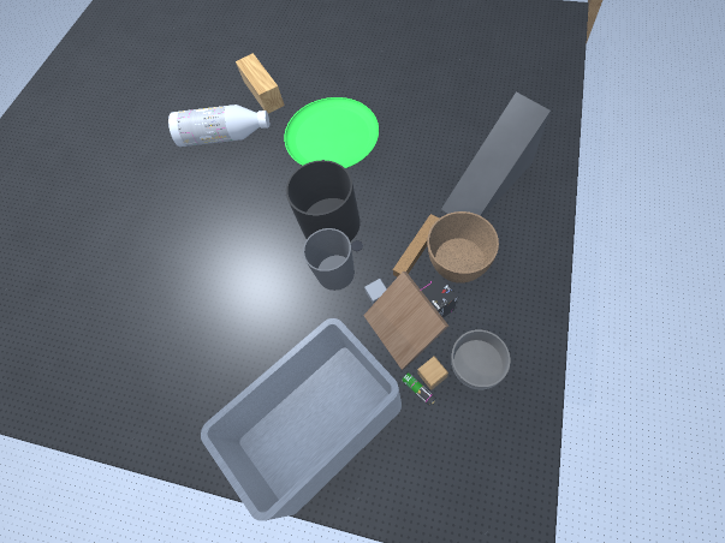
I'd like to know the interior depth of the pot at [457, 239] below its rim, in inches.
2
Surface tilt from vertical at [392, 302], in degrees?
50
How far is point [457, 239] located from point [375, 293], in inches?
6
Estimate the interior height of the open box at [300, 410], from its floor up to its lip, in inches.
4
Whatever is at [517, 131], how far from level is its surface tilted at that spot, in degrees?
36
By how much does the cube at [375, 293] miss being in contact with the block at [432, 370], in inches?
4
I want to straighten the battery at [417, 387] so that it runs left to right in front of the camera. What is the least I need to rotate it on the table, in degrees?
44
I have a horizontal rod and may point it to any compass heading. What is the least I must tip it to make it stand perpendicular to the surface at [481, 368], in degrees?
90
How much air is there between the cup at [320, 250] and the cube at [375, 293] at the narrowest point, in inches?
1
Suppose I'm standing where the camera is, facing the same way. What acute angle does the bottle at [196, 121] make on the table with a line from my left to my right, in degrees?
4
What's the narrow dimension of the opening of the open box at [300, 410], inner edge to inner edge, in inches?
4
